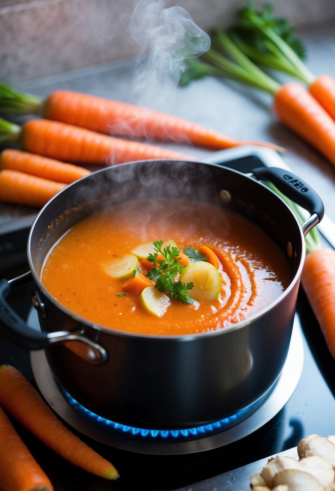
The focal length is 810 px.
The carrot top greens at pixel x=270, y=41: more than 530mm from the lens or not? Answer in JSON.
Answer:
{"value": true}
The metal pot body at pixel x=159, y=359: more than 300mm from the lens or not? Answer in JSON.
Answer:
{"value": true}
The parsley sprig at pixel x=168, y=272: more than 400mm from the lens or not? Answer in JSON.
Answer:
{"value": true}
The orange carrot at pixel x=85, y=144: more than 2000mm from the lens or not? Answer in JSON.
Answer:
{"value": false}
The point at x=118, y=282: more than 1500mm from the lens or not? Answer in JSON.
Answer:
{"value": false}
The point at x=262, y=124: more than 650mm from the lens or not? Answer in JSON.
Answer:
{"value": true}
